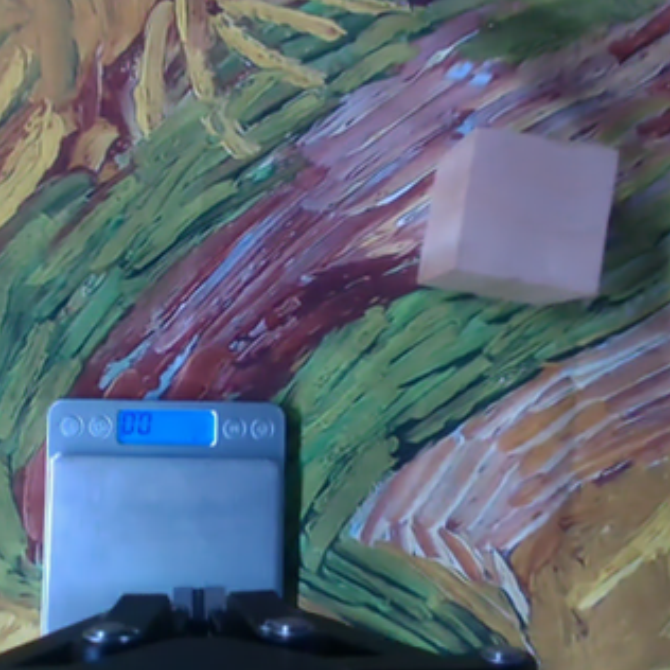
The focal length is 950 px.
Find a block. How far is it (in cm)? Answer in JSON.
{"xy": [514, 244], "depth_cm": 38.1}
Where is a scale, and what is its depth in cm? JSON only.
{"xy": [164, 469], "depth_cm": 41.8}
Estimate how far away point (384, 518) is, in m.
0.433
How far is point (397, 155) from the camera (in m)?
0.441
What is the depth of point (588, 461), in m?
0.436
